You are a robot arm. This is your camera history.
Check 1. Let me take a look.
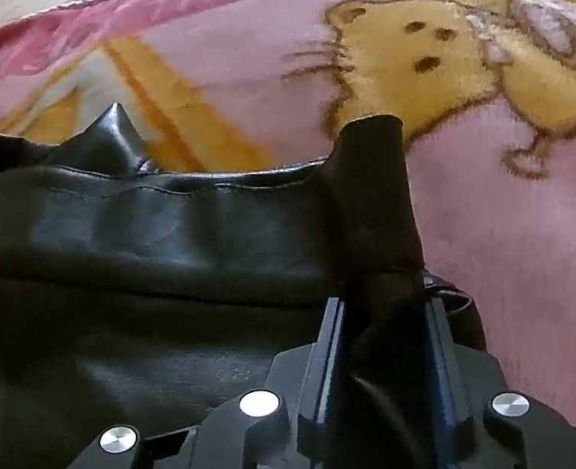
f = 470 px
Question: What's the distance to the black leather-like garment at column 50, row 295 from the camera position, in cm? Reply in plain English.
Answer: 15.3 centimetres, roughly.

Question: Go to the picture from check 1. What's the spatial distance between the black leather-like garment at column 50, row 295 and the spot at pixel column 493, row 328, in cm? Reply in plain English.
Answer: Roughly 14.9 centimetres.

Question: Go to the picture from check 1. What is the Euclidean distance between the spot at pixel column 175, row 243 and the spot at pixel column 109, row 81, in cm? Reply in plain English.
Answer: Estimated: 21.2 centimetres.

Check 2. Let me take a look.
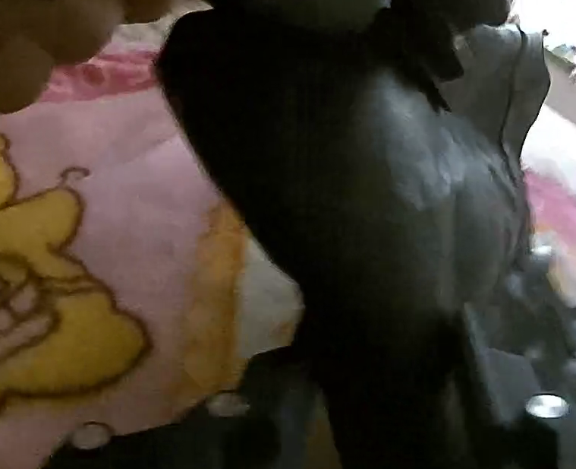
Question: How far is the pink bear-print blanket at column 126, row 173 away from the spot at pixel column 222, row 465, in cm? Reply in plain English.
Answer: 23.1 centimetres or so.

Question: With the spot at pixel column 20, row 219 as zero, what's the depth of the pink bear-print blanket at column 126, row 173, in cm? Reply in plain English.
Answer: That's about 6.8 centimetres.

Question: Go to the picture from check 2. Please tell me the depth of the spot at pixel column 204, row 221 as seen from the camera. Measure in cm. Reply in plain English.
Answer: 26.4 centimetres from the camera.

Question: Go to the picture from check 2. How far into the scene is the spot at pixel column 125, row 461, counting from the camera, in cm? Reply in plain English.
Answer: About 7.1 centimetres from the camera.

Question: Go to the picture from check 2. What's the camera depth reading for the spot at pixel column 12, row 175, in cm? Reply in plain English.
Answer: Approximately 22.3 centimetres.

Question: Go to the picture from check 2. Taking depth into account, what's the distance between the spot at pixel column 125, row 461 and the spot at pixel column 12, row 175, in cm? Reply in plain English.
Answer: Straight line: 20.6 centimetres.

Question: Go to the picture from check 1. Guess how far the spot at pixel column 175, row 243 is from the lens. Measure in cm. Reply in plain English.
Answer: It's about 15.9 centimetres away.

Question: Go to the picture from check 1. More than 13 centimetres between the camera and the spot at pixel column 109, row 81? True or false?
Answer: true

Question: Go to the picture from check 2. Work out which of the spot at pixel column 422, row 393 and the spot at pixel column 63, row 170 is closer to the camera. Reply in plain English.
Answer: Going with the spot at pixel column 422, row 393.

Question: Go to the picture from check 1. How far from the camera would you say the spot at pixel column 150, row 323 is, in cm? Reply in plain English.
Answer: The depth is 14.3 centimetres.

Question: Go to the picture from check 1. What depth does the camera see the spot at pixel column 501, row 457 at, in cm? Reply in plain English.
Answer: 6.4 centimetres, roughly.

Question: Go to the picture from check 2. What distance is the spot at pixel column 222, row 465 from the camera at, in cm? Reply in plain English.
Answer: Roughly 6.8 centimetres from the viewpoint.

